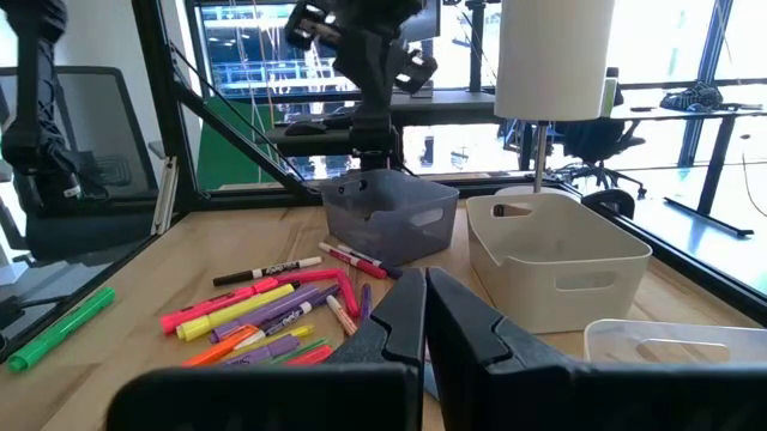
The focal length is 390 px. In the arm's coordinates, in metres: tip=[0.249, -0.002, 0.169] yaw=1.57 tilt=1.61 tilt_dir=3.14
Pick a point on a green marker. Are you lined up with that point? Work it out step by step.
Green marker: pixel (30, 353)
Spot straight below the gripper: below the image
Error right in the image ≈ -0.342 m
Error up in the image ≈ 0.191 m
Image right, in the arm's axes = (cos(yaw), sin(yaw)) = (cos(1.57), sin(1.57)) = (0.001, 1.000)
Image up, in the arm's axes = (-sin(yaw), cos(yaw)) = (-1.000, 0.001)
Move = error right × image right + error up × image up = -0.342 × (0.001, 1.000) + 0.191 × (-1.000, 0.001) = (-0.191, -0.342) m
Target = tip + move = (0.249, -0.002) + (-0.191, -0.342) = (0.058, -0.344) m
Length of the move = √((-0.191)² + (-0.342)²) = 0.392 m
Lined up (within 0.02 m)? 0.392 ≥ 0.02, so no
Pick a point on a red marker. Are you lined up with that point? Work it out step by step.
Red marker: pixel (230, 298)
Spot straight below the gripper: below the image
Error right in the image ≈ -0.192 m
Error up in the image ≈ 0.273 m
Image right, in the arm's axes = (cos(yaw), sin(yaw)) = (cos(1.57), sin(1.57)) = (0.001, 1.000)
Image up, in the arm's axes = (-sin(yaw), cos(yaw)) = (-1.000, 0.001)
Move = error right × image right + error up × image up = -0.192 × (0.001, 1.000) + 0.273 × (-1.000, 0.001) = (-0.273, -0.192) m
Target = tip + move = (0.249, -0.002) + (-0.273, -0.192) = (-0.024, -0.194) m
Length of the move = √((-0.273)² + (-0.192)²) = 0.334 m
Lined up (within 0.02 m)? 0.334 ≥ 0.02, so no
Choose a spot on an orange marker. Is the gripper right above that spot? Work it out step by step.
Orange marker: pixel (217, 352)
Spot straight below the gripper: below the image
Error right in the image ≈ -0.174 m
Error up in the image ≈ 0.193 m
Image right, in the arm's axes = (cos(yaw), sin(yaw)) = (cos(1.57), sin(1.57)) = (0.001, 1.000)
Image up, in the arm's axes = (-sin(yaw), cos(yaw)) = (-1.000, 0.001)
Move = error right × image right + error up × image up = -0.174 × (0.001, 1.000) + 0.193 × (-1.000, 0.001) = (-0.193, -0.174) m
Target = tip + move = (0.249, -0.002) + (-0.193, -0.174) = (0.056, -0.176) m
Length of the move = √((-0.193)² + (-0.174)²) = 0.260 m
Lined up (within 0.02 m)? 0.260 ≥ 0.02, so no
